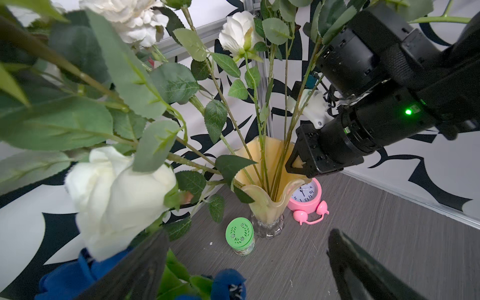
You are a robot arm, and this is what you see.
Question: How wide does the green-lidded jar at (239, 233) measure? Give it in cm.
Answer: 6.7 cm.

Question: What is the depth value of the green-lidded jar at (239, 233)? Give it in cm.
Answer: 39.9 cm.

